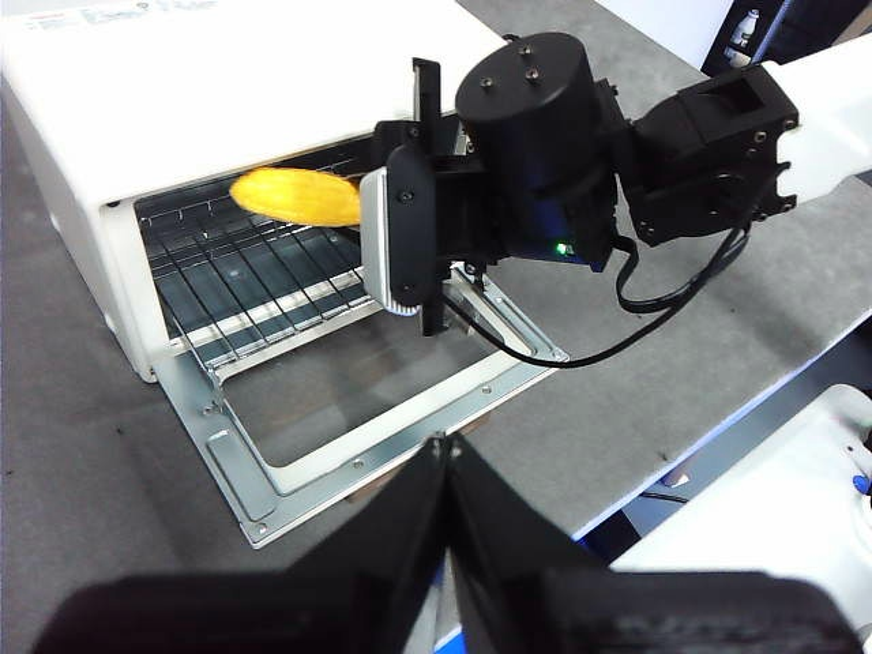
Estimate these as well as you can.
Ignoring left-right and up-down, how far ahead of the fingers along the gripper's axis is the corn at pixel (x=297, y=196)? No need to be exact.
26 cm
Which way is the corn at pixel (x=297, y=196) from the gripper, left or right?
Left
